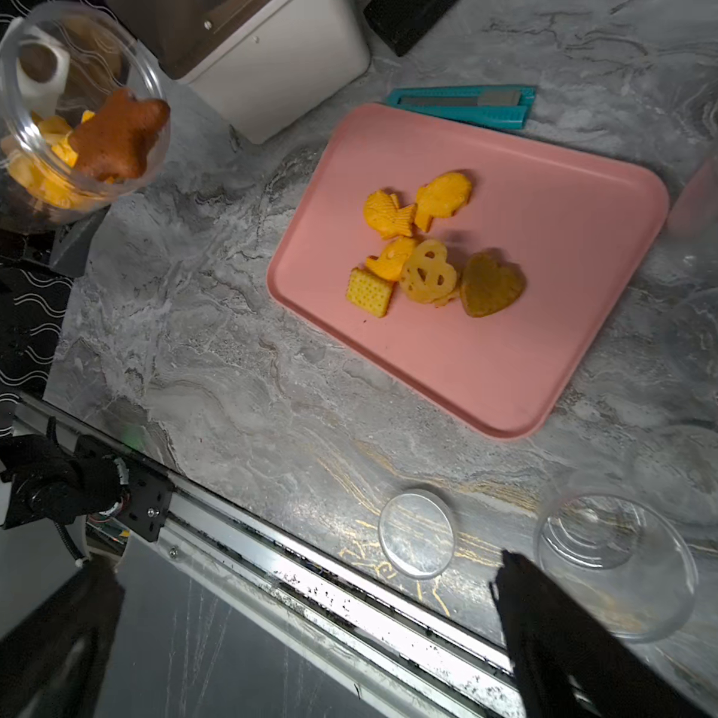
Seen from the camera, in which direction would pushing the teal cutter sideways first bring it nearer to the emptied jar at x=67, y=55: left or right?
Left.
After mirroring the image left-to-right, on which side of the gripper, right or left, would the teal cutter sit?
Left.
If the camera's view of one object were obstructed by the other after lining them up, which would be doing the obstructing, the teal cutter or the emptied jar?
The emptied jar.
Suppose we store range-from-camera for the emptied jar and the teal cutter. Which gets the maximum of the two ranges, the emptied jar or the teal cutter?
The teal cutter.
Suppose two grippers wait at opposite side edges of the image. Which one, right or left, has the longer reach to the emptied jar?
Right.
